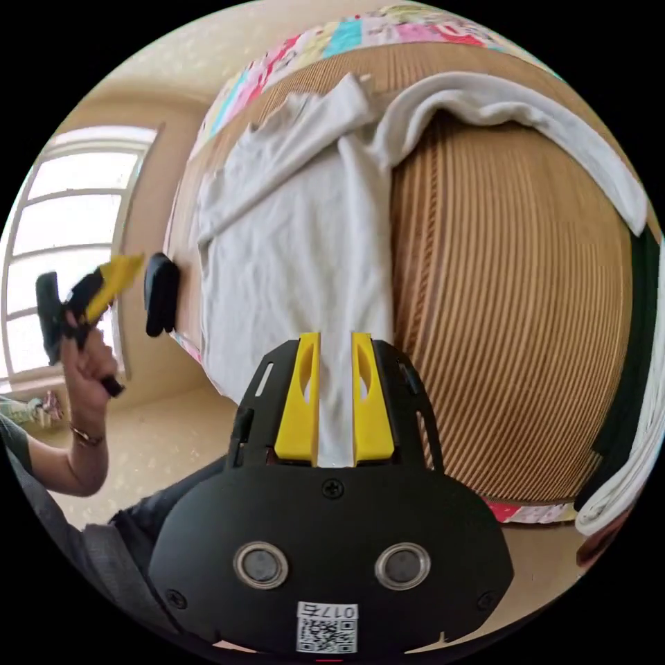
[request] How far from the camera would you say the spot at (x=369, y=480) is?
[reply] around 5 centimetres
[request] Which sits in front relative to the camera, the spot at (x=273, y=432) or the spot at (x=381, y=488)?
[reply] the spot at (x=381, y=488)
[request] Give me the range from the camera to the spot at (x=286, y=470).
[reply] around 5 centimetres
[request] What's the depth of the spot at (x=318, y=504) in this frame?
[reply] around 4 centimetres
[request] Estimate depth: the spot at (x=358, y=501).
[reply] around 4 centimetres
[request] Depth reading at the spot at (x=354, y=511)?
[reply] around 4 centimetres
